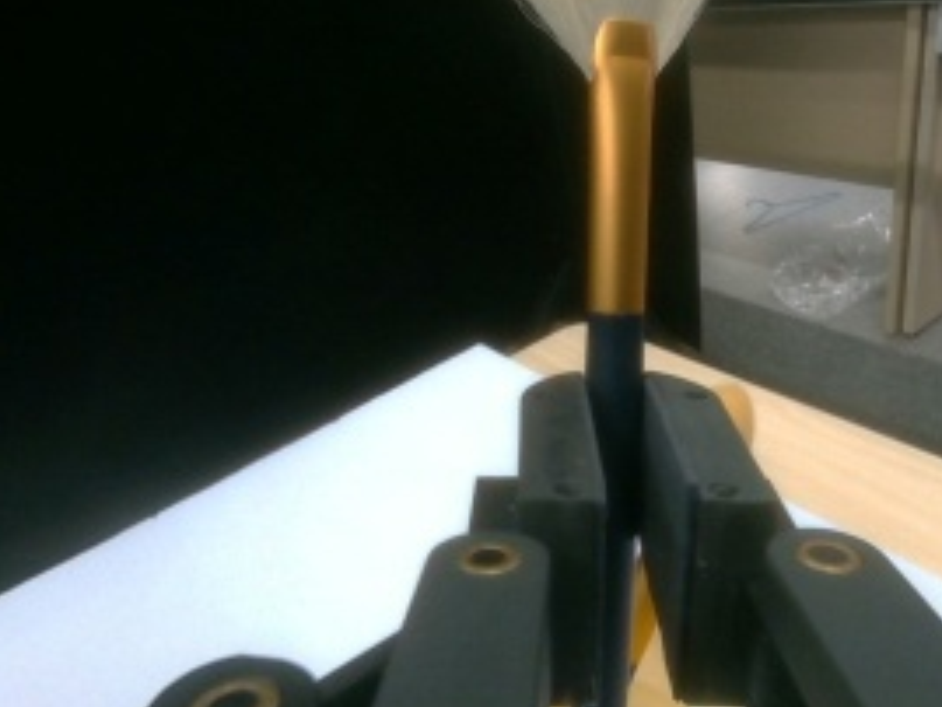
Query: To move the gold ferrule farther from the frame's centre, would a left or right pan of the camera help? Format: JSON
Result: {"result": "left"}
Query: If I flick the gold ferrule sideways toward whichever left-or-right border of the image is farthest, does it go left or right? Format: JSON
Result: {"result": "left"}
